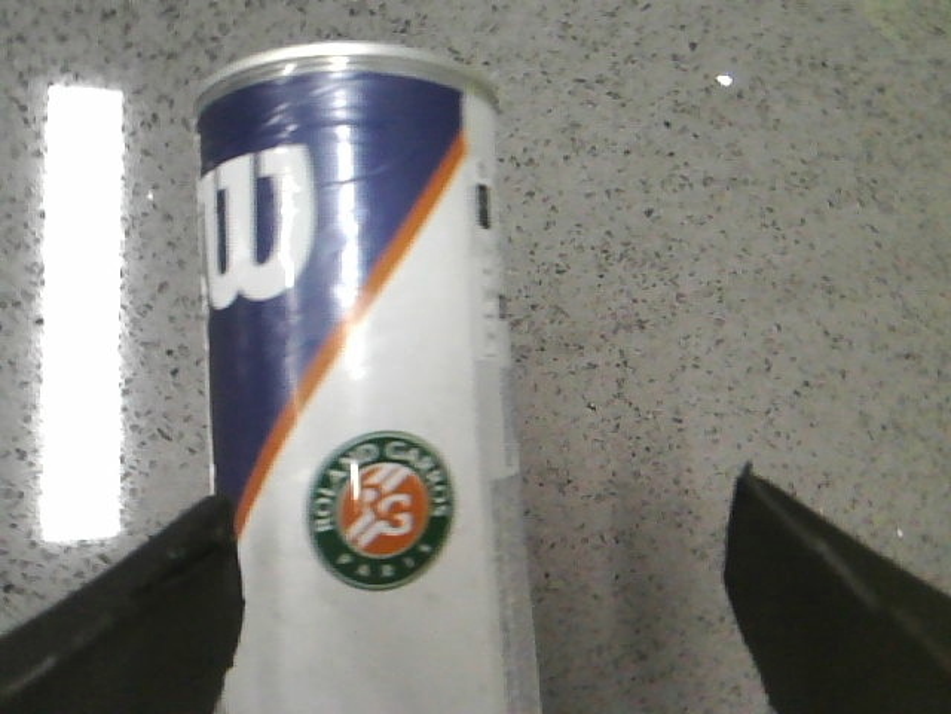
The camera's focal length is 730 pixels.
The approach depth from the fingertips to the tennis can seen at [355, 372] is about 1.1 centimeters.
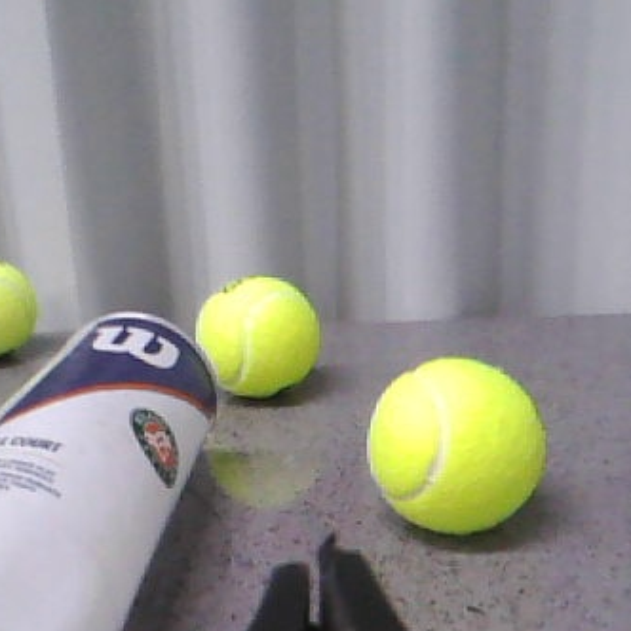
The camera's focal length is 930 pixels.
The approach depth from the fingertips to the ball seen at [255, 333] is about 36.4 centimeters.
